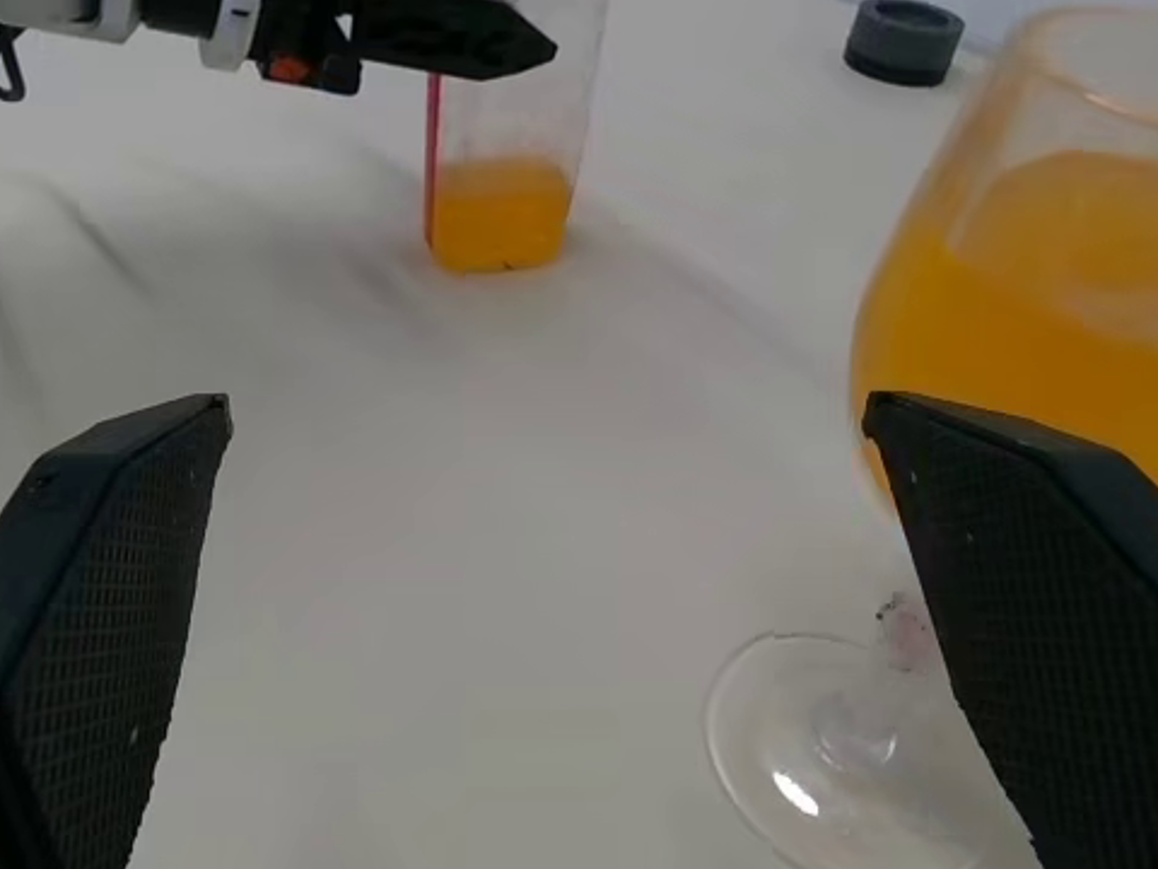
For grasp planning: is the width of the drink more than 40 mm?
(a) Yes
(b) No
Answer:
a
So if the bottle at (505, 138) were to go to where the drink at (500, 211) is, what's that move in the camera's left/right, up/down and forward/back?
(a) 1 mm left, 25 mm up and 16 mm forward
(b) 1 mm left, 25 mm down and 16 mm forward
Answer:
b
